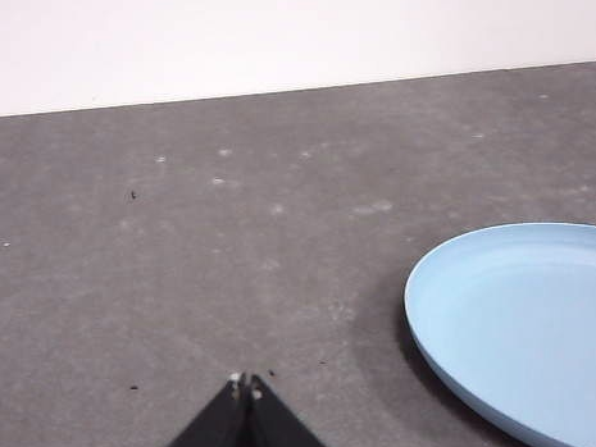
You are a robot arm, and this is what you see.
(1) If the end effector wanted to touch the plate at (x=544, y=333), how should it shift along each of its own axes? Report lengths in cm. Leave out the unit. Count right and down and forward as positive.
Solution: 16.4, 7.0, 17.5
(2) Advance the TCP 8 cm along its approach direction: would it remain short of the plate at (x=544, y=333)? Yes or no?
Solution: yes
